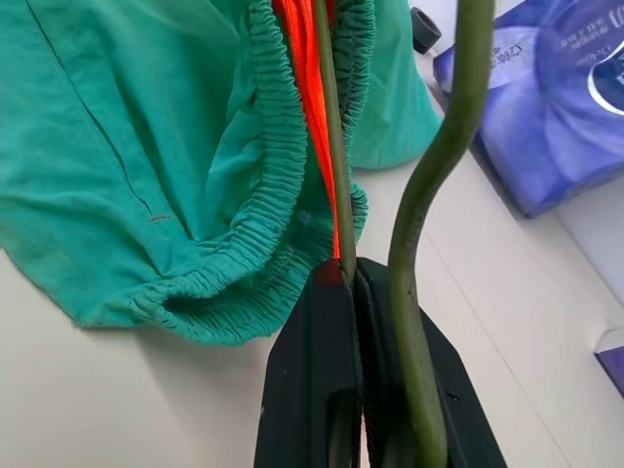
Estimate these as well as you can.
Query: Let me know the depth of the shorts seen at (145, 145).
Result: 168 mm
Query: So how far away from us is the orange drawstring seen at (307, 88) in this picture?
Result: 109 mm
Query: For this photo, is point (71, 173) or point (599, 30) closer to the camera?
Result: point (71, 173)
Query: Work out how much farther point (566, 262) lies from the camera than point (113, 138) does.
Result: 357 mm
